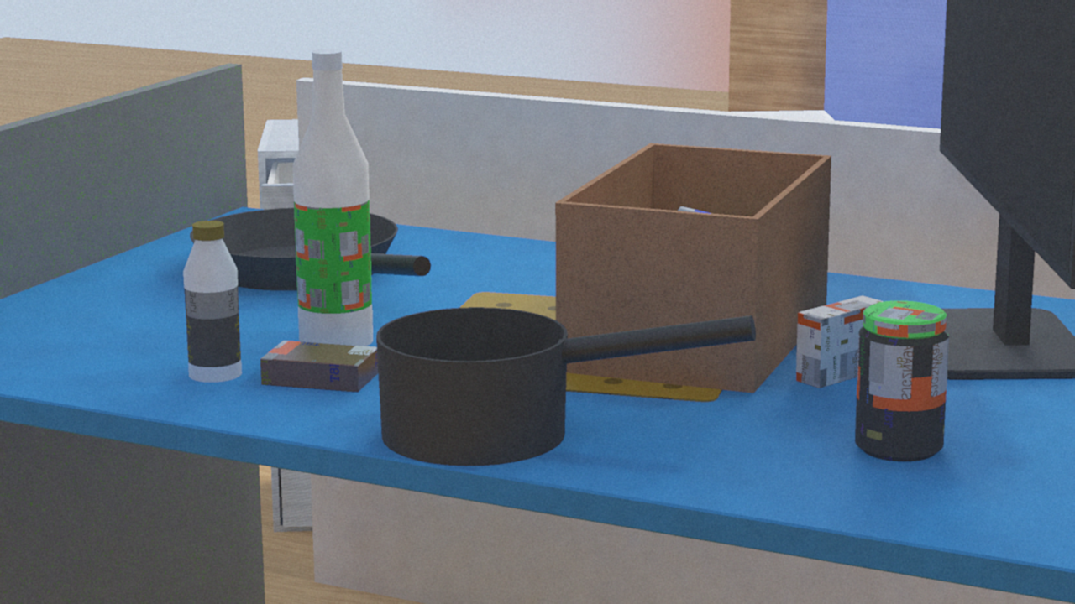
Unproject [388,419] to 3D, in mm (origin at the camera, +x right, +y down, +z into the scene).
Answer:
(-131, 103, 1874)

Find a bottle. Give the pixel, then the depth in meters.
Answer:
(212,307), 2.049 meters

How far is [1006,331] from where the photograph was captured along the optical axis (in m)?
2.136

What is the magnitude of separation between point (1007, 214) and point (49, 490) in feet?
3.745

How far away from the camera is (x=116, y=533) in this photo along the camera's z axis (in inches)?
102.71

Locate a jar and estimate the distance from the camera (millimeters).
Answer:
(901,381), 1819 millimeters

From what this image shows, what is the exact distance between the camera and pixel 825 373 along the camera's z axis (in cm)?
204.0

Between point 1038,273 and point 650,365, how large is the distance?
68.3 centimetres

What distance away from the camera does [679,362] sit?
2041 mm

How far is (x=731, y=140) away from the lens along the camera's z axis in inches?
104.36

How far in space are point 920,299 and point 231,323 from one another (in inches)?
30.29

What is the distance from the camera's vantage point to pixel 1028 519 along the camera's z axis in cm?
171.4

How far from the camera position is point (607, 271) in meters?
2.042

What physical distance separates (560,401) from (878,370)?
0.913ft

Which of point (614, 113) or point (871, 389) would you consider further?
point (614, 113)

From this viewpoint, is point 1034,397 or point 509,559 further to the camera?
point 509,559

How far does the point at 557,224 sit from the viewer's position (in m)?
2.048

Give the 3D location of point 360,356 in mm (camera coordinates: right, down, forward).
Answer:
(-170, 53, 2055)

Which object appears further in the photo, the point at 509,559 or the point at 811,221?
the point at 509,559
